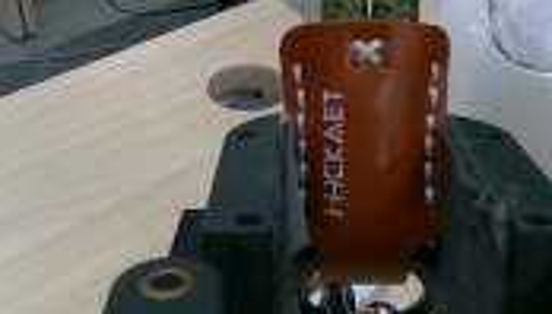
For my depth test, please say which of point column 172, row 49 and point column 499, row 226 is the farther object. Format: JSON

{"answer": "point column 172, row 49"}

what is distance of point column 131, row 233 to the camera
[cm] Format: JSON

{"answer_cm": 32.4}

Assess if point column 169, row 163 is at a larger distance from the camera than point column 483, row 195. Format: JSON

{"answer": true}

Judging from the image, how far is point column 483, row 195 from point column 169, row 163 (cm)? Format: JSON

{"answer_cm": 29.6}

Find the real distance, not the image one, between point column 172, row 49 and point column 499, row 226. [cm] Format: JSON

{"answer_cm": 39.6}

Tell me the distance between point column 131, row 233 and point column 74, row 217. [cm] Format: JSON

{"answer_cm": 3.0}

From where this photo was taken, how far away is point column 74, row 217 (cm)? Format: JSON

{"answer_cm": 33.2}

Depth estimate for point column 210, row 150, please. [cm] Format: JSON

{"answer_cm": 37.2}

